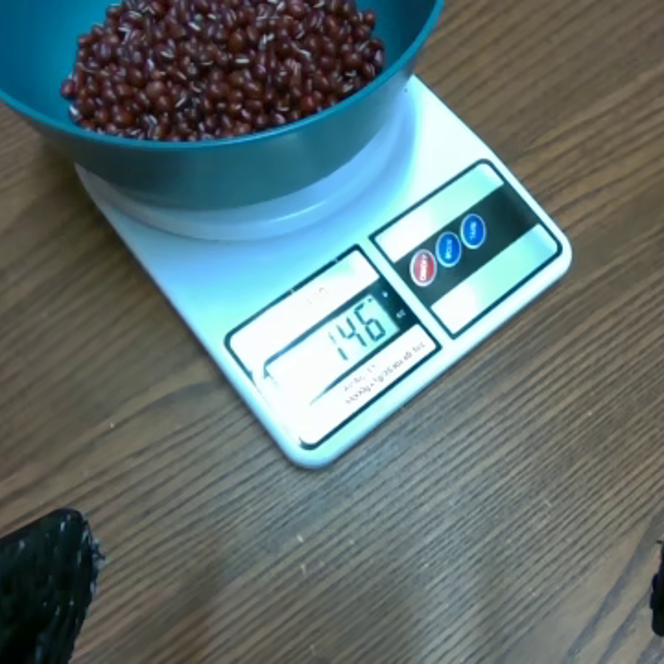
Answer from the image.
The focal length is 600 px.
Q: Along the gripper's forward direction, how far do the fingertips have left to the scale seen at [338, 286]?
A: 15.5 cm.
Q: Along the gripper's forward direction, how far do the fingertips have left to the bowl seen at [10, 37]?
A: 16.2 cm.
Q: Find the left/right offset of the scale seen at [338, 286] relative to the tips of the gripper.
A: 2.0 cm left.
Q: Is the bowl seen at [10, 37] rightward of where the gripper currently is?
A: No.
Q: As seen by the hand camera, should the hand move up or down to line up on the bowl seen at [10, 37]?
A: Up.
